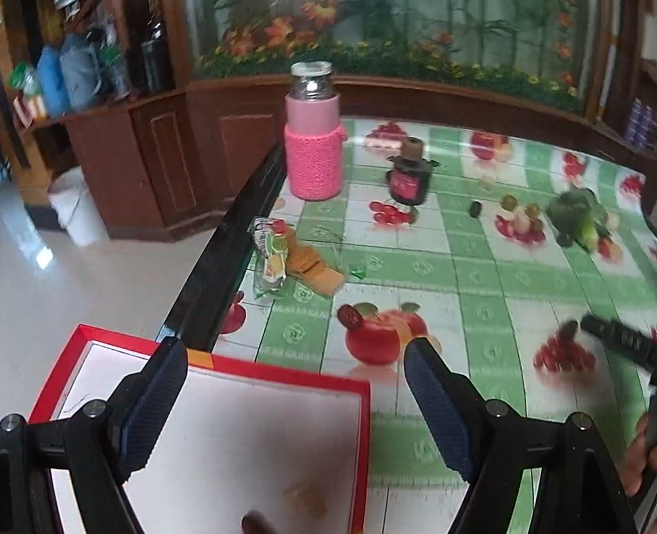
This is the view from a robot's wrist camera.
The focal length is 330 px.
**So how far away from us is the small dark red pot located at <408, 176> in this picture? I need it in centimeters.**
Approximately 42 centimeters.

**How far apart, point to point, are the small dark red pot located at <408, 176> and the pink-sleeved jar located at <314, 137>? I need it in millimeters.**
My estimate is 136 millimeters.

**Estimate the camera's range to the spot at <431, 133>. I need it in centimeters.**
I'd say 52 centimeters.

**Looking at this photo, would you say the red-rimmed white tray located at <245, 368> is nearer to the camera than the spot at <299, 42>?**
Yes

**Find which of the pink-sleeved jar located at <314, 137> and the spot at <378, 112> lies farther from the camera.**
The spot at <378, 112> is the farther one.

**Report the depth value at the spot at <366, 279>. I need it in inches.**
Roughly 14 inches.

